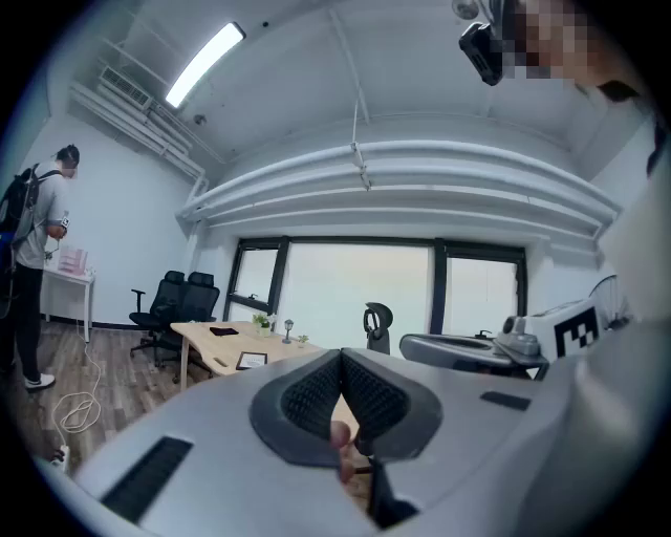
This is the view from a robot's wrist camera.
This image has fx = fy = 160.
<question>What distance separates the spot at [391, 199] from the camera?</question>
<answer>47.9 in</answer>
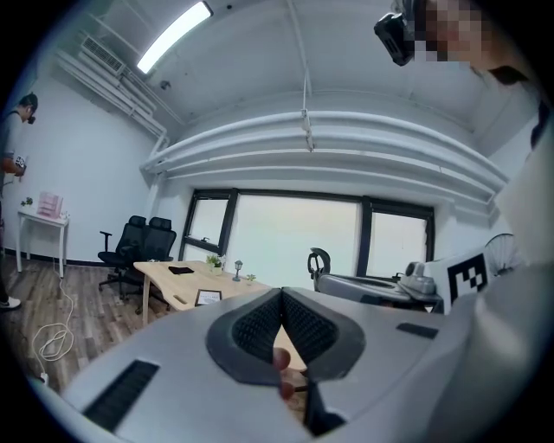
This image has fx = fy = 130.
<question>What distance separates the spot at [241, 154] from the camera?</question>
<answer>52.1 in</answer>
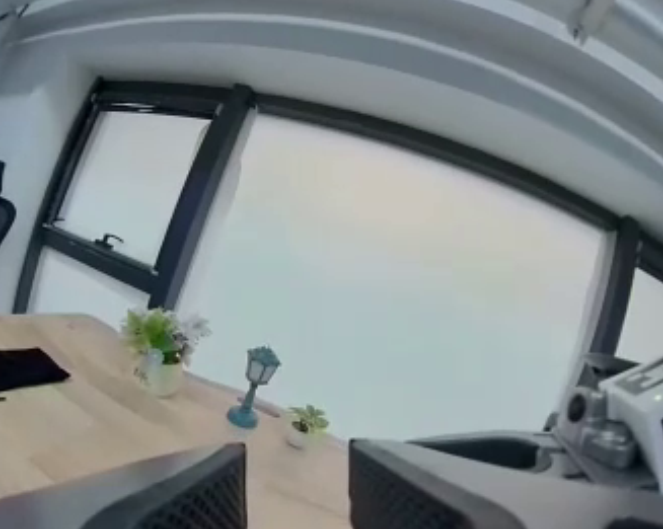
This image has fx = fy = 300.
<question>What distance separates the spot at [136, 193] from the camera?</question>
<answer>47.8 in</answer>
